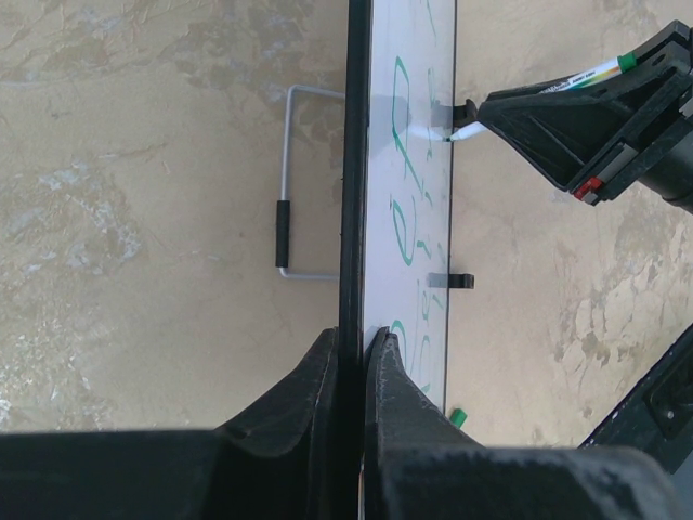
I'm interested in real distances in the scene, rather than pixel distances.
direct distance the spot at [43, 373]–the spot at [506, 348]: 382 millimeters
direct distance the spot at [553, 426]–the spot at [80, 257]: 461 millimeters
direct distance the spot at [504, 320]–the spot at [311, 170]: 237 millimeters
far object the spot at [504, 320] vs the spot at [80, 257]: the spot at [504, 320]
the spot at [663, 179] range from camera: 262 millimeters
